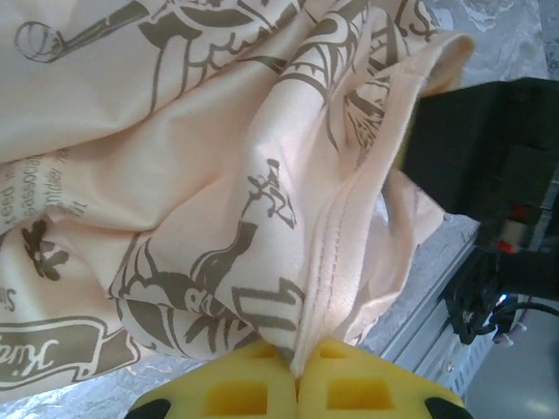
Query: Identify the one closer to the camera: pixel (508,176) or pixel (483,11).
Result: pixel (508,176)
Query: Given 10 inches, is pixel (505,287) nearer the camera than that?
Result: no
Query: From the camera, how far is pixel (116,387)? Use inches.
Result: 7.3 inches
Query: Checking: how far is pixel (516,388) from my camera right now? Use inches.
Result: 19.4 inches
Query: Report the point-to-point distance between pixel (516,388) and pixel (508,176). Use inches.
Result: 18.3 inches
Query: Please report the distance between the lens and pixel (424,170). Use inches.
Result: 7.2 inches
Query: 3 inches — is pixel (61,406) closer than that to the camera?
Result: no
